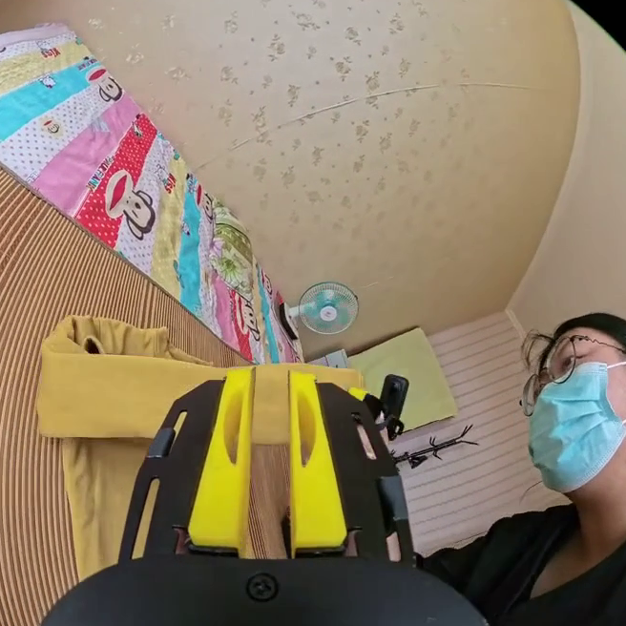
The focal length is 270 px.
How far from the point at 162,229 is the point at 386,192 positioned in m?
1.51

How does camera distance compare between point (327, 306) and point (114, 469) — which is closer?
point (114, 469)

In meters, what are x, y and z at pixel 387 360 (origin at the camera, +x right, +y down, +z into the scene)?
(0.956, 0.565, 3.317)

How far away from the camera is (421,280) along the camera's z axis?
273.6cm

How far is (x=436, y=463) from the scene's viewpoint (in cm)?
282.3

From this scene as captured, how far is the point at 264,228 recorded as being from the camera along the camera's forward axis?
1.79m

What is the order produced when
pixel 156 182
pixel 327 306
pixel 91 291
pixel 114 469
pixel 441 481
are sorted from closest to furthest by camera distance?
pixel 114 469 → pixel 91 291 → pixel 156 182 → pixel 327 306 → pixel 441 481

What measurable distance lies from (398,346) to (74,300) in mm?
3405

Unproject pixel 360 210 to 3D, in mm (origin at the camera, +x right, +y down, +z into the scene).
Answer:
(341, -734, 1879)

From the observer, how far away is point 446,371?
3475mm

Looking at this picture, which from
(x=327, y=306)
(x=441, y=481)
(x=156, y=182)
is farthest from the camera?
(x=441, y=481)

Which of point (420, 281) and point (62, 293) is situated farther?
point (420, 281)

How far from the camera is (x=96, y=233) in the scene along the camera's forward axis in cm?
51.0

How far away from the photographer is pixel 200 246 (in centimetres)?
114.4

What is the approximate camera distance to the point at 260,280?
6.115ft

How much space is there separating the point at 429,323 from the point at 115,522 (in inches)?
151.74

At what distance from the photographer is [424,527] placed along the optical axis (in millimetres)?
2420

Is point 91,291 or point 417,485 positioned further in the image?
point 417,485

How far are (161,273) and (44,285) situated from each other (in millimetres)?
410

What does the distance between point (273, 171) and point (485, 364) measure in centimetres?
363.1

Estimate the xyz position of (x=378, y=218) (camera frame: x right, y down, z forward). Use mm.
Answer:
(492, -720, 1980)

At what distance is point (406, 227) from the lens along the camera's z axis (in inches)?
83.43

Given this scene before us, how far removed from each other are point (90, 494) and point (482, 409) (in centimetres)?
399.4
